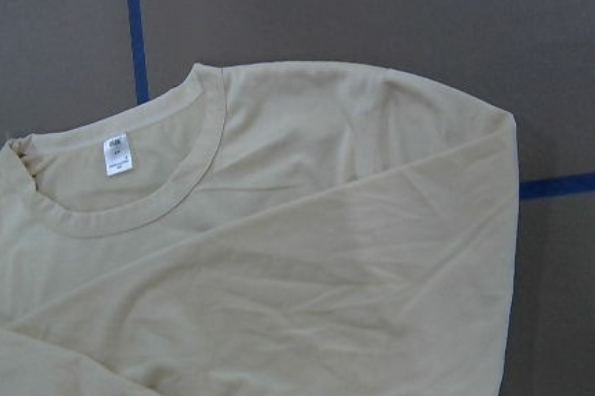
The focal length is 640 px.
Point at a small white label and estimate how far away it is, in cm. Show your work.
Pixel: (118, 153)
Opposite edges: (113, 138), (120, 172)
Span in pixels = √((120 - 113)² + (172 - 138)²) = 35 px
Actual span ≈ 2.5 cm
Distance = focal length · actual span / span in pixels = 640 · 2.5 / 35 = 45.7 cm
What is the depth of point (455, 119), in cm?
36.7
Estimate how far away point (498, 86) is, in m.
0.368
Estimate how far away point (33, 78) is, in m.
0.486
